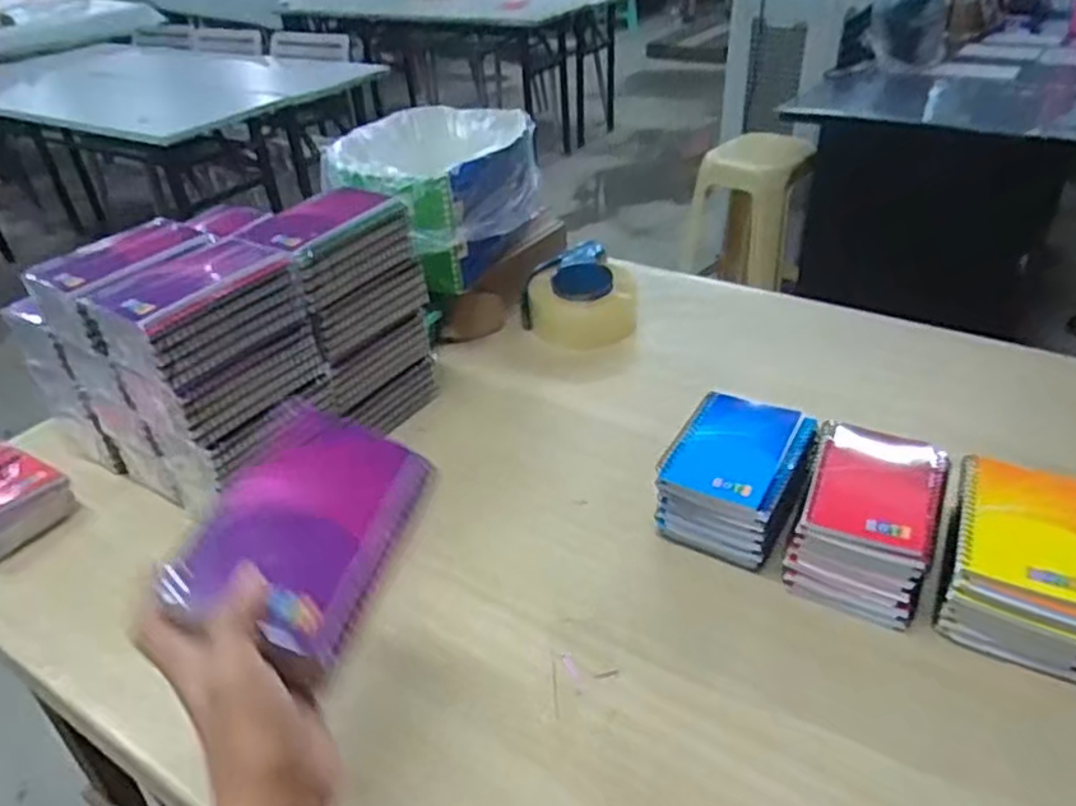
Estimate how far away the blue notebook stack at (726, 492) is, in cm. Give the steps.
Edge pixels: (758, 401), (700, 551)
Physical span ≈ 13.8 cm
Apparent span = √((758 - 700)² + (551 - 401)²) = 161 px
Focal length ≈ 760 px
Depth = focal length · physical span / apparent span = 760 · 13.8 / 161 = 65.1 cm
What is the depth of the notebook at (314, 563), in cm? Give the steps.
Edge pixels: (404, 444), (278, 673)
Physical span ≈ 13.4 cm
Apparent span = √((404 - 278)² + (673 - 444)²) = 261 px
Depth = focal length · physical span / apparent span = 760 · 13.4 / 261 = 39.0 cm
